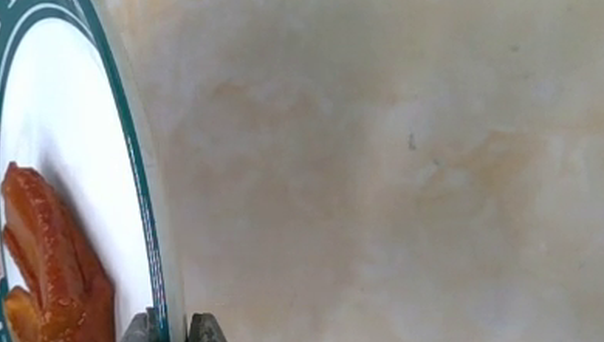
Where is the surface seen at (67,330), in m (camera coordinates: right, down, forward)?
(-0.064, 0.043, 0.172)

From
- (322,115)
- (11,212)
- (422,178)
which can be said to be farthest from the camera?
(322,115)

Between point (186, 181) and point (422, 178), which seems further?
point (186, 181)

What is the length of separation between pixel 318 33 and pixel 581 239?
0.372 ft

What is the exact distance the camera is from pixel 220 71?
28.1cm

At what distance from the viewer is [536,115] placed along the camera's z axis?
202mm

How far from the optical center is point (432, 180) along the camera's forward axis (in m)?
0.22

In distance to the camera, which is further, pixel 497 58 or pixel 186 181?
pixel 186 181

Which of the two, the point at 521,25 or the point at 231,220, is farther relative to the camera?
the point at 231,220

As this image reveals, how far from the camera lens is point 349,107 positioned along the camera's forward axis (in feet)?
0.79

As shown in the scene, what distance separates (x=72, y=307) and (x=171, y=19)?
167mm

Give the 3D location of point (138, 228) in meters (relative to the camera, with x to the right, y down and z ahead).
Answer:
(-0.040, 0.014, 0.159)

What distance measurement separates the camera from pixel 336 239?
0.24m

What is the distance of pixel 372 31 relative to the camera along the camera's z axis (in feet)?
0.78

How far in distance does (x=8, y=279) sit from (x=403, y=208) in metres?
0.15

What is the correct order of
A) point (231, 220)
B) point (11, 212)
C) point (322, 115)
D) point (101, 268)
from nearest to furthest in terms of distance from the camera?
point (101, 268), point (11, 212), point (322, 115), point (231, 220)

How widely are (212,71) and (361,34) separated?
73 millimetres

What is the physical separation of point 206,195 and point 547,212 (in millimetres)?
138

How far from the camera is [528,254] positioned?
20.0cm

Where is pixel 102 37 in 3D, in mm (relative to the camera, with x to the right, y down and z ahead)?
(-39, -26, 129)

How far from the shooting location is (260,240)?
0.860ft

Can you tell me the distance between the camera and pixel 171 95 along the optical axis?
29.9cm

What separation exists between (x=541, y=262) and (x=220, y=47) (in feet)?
0.50
